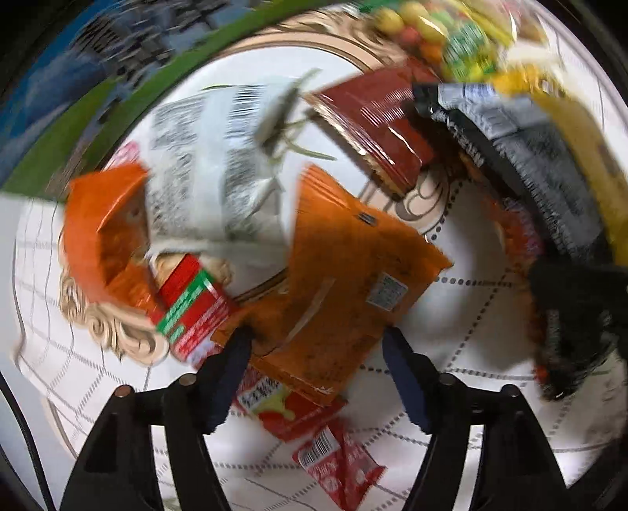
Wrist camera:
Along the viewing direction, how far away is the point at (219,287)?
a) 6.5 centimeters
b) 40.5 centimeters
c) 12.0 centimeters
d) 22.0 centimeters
c
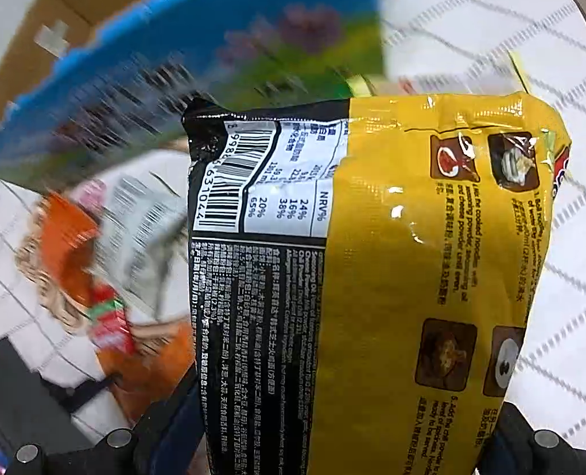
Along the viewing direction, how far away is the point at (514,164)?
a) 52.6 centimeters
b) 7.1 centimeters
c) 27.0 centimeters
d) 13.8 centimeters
b
